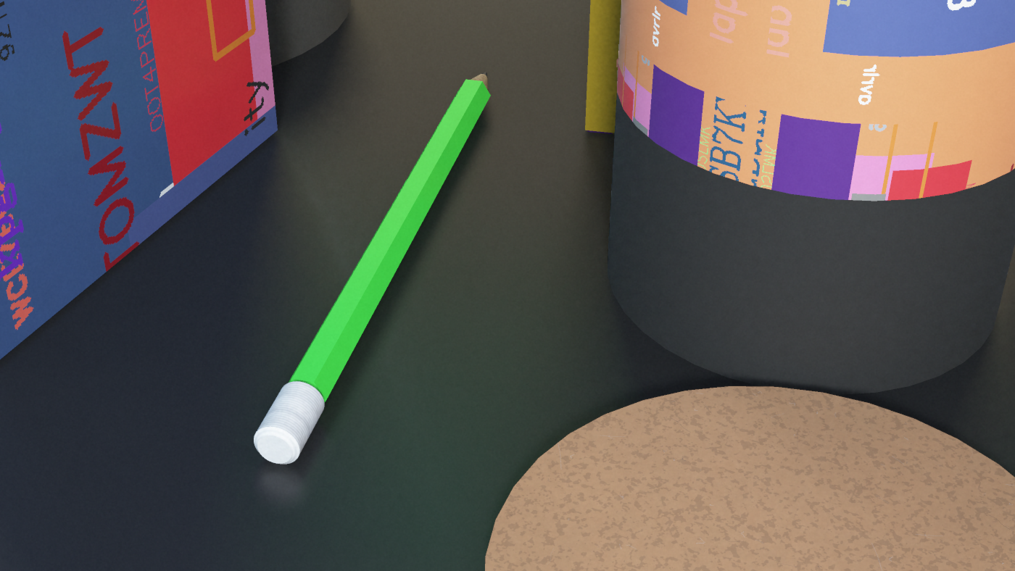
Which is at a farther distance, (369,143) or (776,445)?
(369,143)

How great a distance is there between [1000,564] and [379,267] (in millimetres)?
122

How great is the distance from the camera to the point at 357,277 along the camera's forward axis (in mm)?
267

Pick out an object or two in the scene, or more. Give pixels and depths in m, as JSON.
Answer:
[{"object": "pencil", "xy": [367, 284], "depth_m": 0.265}]

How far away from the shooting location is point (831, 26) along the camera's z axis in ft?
0.698

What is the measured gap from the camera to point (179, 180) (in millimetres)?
296

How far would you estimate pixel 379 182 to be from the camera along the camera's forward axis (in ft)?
1.018

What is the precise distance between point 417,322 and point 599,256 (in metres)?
0.042

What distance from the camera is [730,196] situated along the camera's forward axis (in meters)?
0.236

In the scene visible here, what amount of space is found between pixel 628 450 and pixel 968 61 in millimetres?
81

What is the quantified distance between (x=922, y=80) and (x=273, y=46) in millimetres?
185

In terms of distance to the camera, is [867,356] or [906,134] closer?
[906,134]

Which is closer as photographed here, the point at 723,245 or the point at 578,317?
the point at 723,245

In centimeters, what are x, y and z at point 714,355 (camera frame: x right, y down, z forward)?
(3.7, 1.2, 25.5)

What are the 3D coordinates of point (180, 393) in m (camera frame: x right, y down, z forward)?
(-0.057, 0.019, 0.251)

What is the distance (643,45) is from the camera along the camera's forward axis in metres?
0.239

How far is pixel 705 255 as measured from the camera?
245 millimetres

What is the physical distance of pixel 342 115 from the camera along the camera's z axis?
33.5 cm
